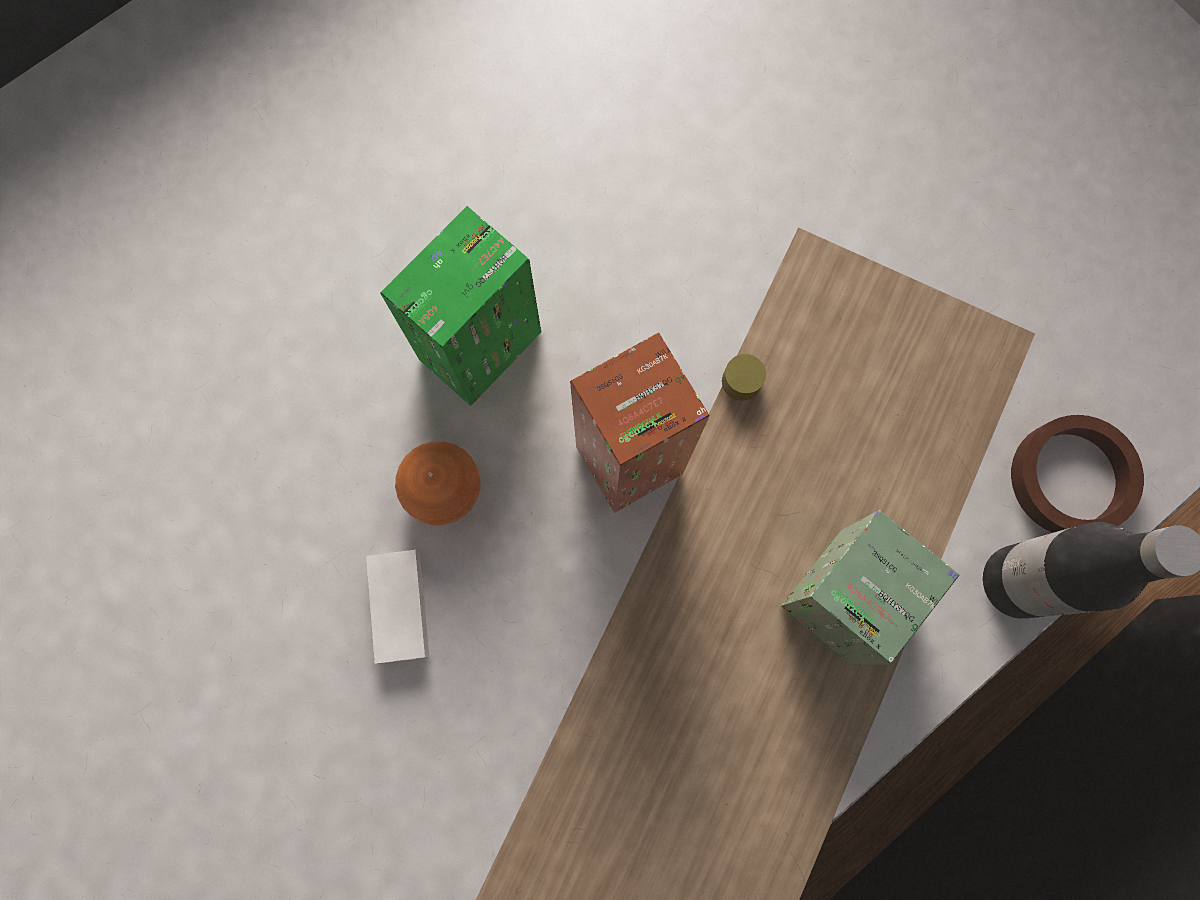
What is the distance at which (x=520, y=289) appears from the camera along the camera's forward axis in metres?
0.735

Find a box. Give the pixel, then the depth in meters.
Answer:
[636, 421], 0.635 meters

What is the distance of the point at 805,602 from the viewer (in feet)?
2.384

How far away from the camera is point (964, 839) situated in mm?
1453

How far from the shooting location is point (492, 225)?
0.881 metres

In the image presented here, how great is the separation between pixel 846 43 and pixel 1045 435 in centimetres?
40.0

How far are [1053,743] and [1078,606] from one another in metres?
0.964

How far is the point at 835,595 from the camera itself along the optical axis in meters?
0.700

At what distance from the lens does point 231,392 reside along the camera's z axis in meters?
0.848

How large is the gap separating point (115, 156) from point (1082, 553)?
853 mm

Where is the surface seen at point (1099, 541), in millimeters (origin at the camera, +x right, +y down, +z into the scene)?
(328, 60, 657)

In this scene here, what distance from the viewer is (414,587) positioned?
79.4 cm

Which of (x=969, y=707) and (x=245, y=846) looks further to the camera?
(x=969, y=707)

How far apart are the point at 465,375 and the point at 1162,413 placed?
585 mm

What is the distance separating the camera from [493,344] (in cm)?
77.6

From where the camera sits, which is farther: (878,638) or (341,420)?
(341,420)

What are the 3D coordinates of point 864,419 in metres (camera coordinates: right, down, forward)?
(0.223, -0.026, 0.845)

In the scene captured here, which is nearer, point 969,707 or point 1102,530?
point 1102,530
